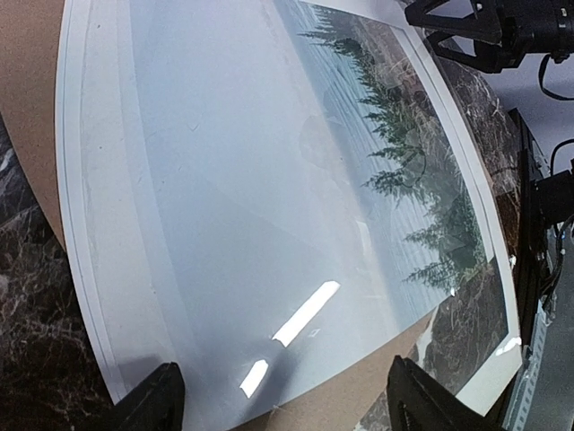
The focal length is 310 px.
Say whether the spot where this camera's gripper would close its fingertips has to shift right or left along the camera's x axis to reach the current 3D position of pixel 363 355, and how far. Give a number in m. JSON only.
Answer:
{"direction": "right", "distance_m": 0.039}

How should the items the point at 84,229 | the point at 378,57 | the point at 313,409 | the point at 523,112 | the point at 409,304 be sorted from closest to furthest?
the point at 84,229, the point at 313,409, the point at 409,304, the point at 378,57, the point at 523,112

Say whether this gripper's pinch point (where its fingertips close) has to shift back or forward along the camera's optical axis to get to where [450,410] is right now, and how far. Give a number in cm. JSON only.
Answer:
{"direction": "back", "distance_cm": 3.6}

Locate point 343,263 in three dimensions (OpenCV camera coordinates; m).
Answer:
(0.031, 0.022, 0.145)

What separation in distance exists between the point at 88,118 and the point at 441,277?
0.213 meters

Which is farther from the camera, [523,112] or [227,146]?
[523,112]

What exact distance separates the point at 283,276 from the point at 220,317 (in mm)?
32

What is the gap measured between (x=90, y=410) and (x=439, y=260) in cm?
20.3

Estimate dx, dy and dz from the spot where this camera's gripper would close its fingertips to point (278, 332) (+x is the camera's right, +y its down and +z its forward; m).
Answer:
(-0.003, -0.006, 0.029)

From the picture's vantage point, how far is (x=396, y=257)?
6.39 inches

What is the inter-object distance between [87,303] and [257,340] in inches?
2.64

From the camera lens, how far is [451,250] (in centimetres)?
19.0

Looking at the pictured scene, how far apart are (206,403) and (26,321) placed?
0.246ft

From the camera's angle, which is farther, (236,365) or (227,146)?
(227,146)

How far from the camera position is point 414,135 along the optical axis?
203mm

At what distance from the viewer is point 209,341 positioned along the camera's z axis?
10.8 cm

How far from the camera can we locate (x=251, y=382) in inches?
4.35

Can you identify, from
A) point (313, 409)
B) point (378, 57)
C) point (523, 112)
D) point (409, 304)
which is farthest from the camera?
point (523, 112)

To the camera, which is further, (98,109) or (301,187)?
(301,187)

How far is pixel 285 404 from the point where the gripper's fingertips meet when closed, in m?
0.033

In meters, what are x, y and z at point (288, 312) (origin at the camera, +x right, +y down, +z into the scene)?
(0.004, 0.040, 0.126)

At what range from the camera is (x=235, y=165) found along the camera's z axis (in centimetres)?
13.2

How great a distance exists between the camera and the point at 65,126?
0.101m

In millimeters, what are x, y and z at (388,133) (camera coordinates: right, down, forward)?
(71, -54, 187)

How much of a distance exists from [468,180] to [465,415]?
22.0 cm

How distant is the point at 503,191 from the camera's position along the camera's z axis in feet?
0.900

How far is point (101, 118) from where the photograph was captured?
4.29 inches
